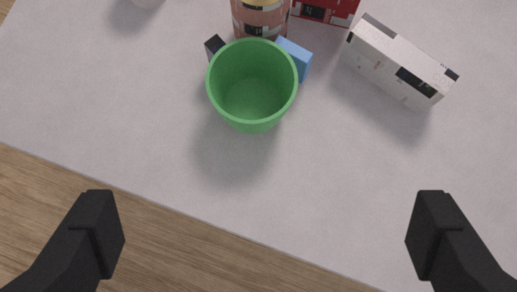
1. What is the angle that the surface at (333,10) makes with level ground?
90°
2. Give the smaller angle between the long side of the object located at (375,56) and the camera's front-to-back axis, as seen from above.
51°
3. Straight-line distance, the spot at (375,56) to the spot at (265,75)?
128 mm
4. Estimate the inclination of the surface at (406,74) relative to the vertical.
1°
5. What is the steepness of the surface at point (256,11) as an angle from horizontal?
90°
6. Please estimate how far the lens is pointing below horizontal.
77°
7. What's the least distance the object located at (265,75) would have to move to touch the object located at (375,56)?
76 mm
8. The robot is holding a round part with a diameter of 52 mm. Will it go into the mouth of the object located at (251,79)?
Yes
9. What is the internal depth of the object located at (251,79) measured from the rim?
76 mm
